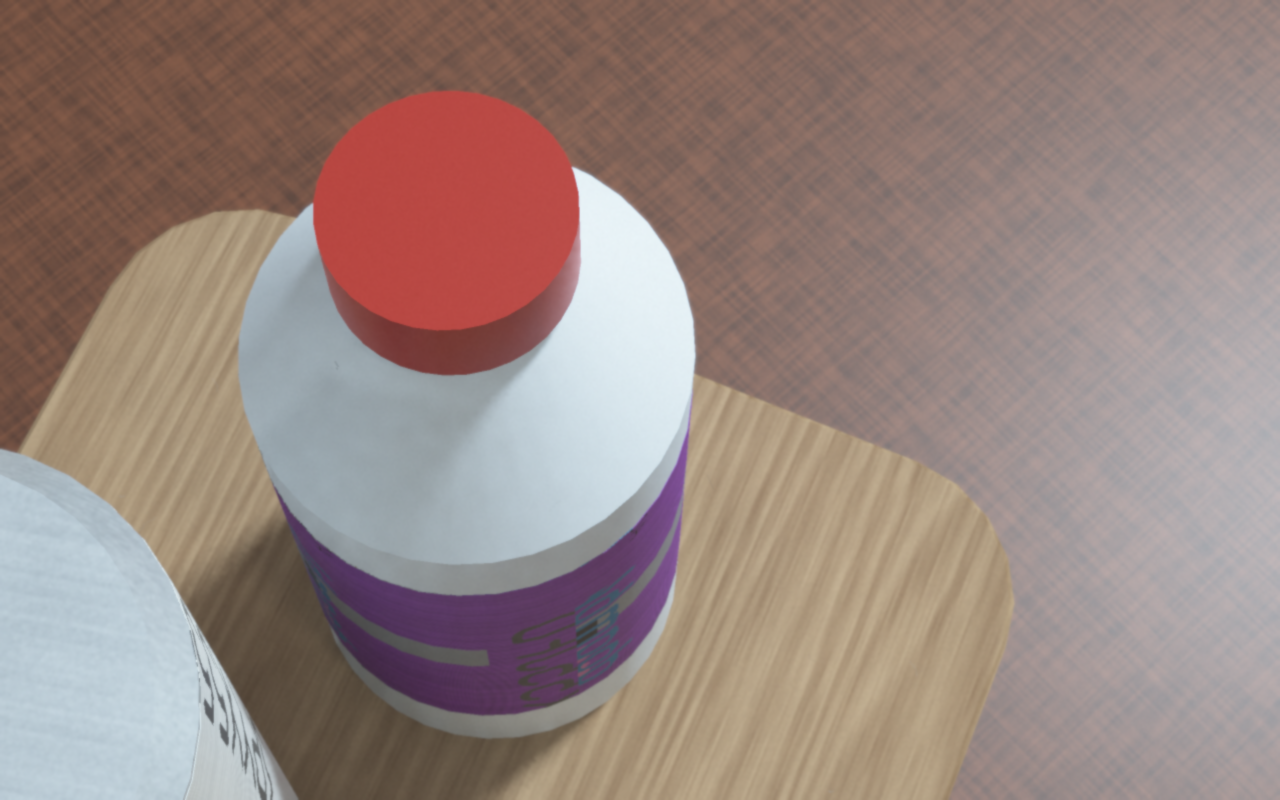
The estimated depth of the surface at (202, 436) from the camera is 389 millimeters.
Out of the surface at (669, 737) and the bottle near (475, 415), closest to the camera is the bottle near (475, 415).
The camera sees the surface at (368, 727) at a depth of 371 millimeters.
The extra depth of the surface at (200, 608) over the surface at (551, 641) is 53 millimeters.
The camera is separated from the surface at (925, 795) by 368 millimeters.
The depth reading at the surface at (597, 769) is 369 millimeters.
